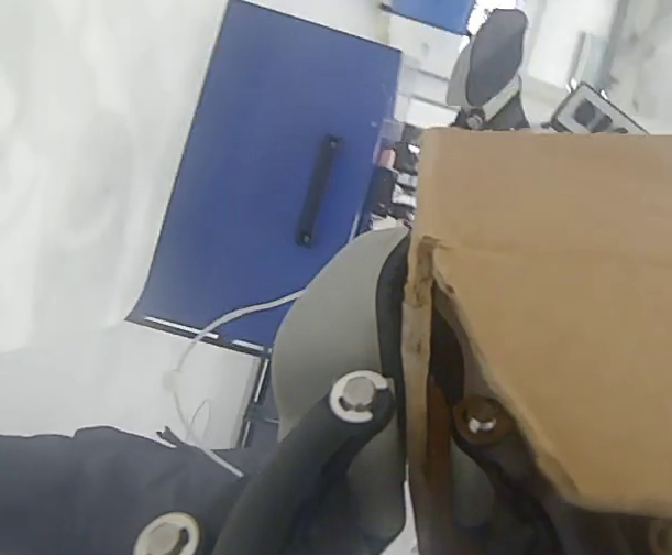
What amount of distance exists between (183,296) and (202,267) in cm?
4.0

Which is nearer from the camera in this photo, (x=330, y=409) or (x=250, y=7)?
(x=330, y=409)

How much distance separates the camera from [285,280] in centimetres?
65.5

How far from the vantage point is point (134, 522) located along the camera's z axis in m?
0.774

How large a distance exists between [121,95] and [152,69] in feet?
0.157

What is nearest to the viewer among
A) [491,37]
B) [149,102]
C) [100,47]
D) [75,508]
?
[491,37]

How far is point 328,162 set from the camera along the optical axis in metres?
0.641

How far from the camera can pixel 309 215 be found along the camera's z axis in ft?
2.102

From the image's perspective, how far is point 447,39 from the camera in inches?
207.66

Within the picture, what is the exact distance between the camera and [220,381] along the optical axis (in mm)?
3713

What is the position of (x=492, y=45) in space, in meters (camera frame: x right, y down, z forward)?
(0.076, -0.115, 0.251)

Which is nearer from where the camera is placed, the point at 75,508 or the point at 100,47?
the point at 100,47

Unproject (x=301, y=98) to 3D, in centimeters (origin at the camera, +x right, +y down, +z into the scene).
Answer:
(-4.0, -21.3, 64.3)

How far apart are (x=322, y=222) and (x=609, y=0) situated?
6.729m

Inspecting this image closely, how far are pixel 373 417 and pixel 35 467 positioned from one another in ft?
2.920

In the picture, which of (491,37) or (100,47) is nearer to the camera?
(491,37)

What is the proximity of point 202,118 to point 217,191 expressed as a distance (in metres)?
0.082

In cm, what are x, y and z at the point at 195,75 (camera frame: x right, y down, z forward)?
(-14.1, -20.4, 56.0)

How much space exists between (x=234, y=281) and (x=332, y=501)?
0.573 m

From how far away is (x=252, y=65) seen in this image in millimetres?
632

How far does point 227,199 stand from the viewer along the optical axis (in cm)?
63.3

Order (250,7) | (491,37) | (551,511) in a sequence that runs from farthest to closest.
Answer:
(250,7)
(491,37)
(551,511)

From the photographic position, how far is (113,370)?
218.9cm
